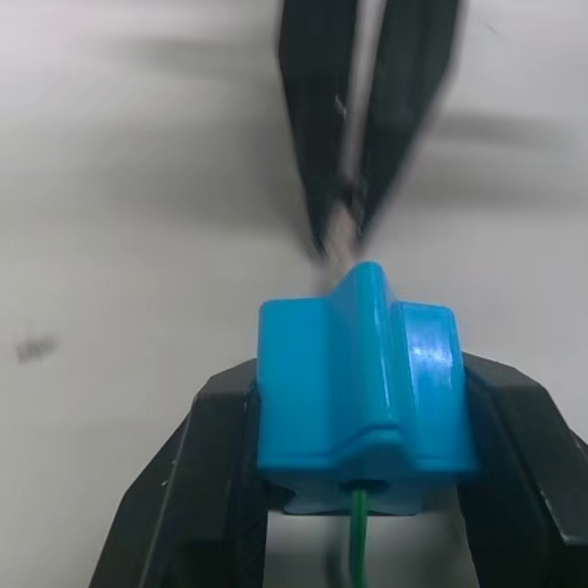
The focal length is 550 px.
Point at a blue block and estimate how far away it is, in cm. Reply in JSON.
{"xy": [361, 373], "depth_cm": 7.2}
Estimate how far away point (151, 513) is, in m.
0.064
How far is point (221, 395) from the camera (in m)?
0.077
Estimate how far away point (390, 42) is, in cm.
9.7
